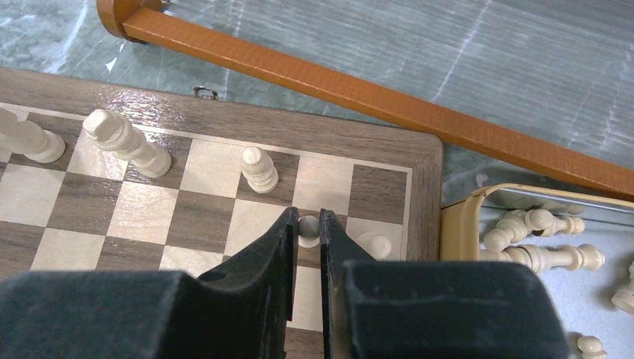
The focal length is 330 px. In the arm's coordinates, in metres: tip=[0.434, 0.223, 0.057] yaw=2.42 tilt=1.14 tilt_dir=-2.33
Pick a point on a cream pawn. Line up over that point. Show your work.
Cream pawn: at (308, 227)
Where the gripper would land: (310, 218)
Gap right in the image ≈ -0.001 m
Gap up in the image ≈ -0.005 m
Image right, in the arm's axes = (cos(yaw), sin(yaw)) = (cos(2.42), sin(2.42)) = (-0.751, 0.661)
Image up, in the arm's axes = (-sin(yaw), cos(yaw)) = (-0.661, -0.751)
Move = gap right × image right + gap up × image up = -0.001 × (-0.751, 0.661) + (-0.005) × (-0.661, -0.751) = (0.004, 0.003) m
Goal = tip + move = (0.434, 0.223) + (0.004, 0.003) = (0.438, 0.226) m
Distance to move = √(0.004² + 0.003²) = 0.005 m
Already lined up (within 0.02 m)? 0.005 < 0.02, so yes
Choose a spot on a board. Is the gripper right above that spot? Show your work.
Board: at (143, 217)
Where the gripper would land: (310, 218)
Gap right in the image ≈ -0.087 m
Gap up in the image ≈ 0.003 m
Image right, in the arm's axes = (cos(yaw), sin(yaw)) = (cos(2.42), sin(2.42)) = (-0.751, 0.661)
Image up, in the arm's axes = (-sin(yaw), cos(yaw)) = (-0.661, -0.751)
Move = gap right × image right + gap up × image up = -0.087 × (-0.751, 0.661) + 0.003 × (-0.661, -0.751) = (0.063, -0.060) m
Goal = tip + move = (0.434, 0.223) + (0.063, -0.060) = (0.497, 0.163) m
Distance to move = √(0.063² + (-0.060)²) = 0.087 m
Lined up (within 0.02 m)? 0.087 ≥ 0.02, so no
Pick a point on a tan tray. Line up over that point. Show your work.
Tan tray: at (457, 217)
Where the gripper would land: (310, 218)
Gap right in the image ≈ 0.075 m
Gap up in the image ≈ 0.002 m
Image right, in the arm's axes = (cos(yaw), sin(yaw)) = (cos(2.42), sin(2.42)) = (-0.751, 0.661)
Image up, in the arm's axes = (-sin(yaw), cos(yaw)) = (-0.661, -0.751)
Move = gap right × image right + gap up × image up = 0.075 × (-0.751, 0.661) + 0.002 × (-0.661, -0.751) = (-0.058, 0.048) m
Goal = tip + move = (0.434, 0.223) + (-0.058, 0.048) = (0.376, 0.271) m
Distance to move = √((-0.058)² + 0.048²) = 0.075 m
Already lined up (within 0.02 m)? 0.075 ≥ 0.02, so no
